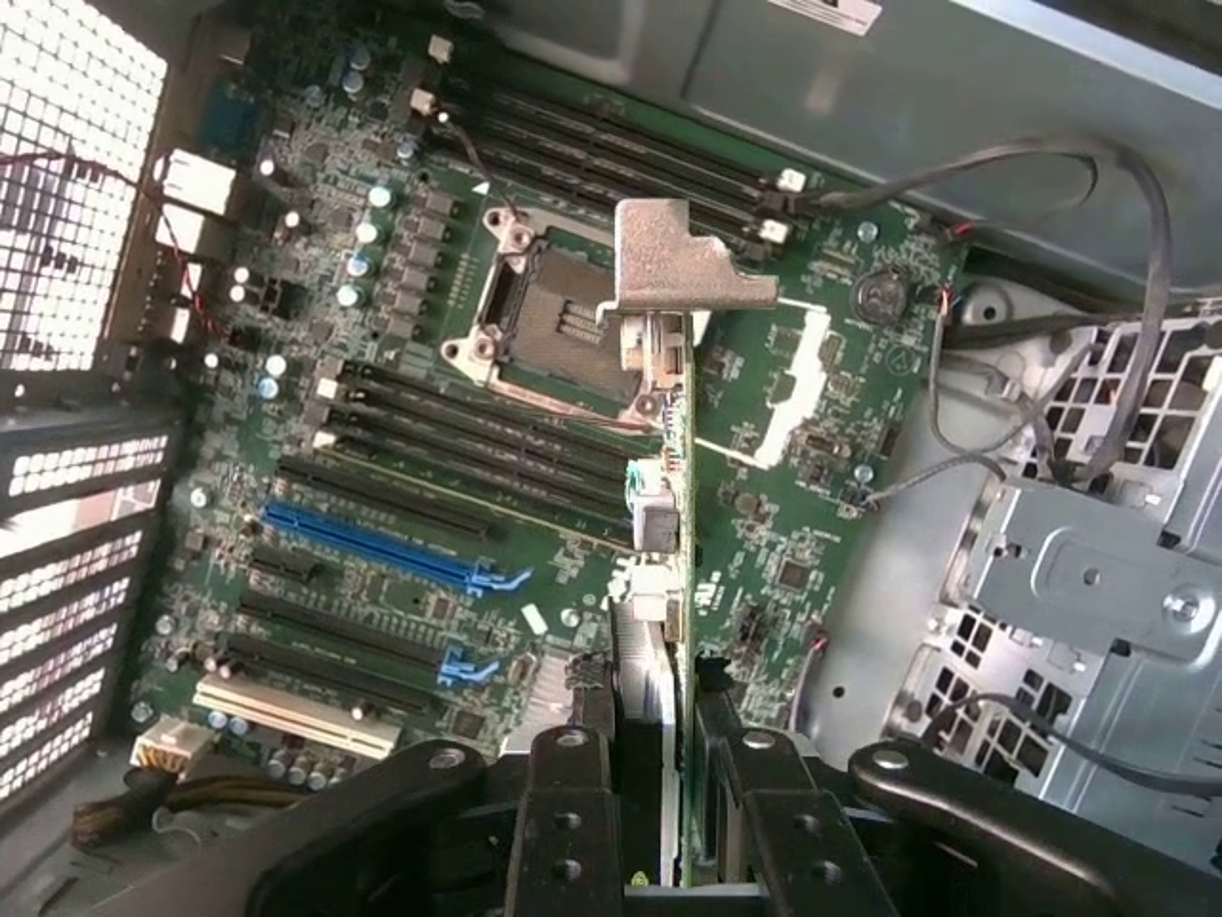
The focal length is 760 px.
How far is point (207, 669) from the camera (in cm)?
32.3
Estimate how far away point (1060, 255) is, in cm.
30.9
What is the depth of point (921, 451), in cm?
33.0
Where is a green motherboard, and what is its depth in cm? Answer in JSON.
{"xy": [346, 411], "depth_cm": 30.6}
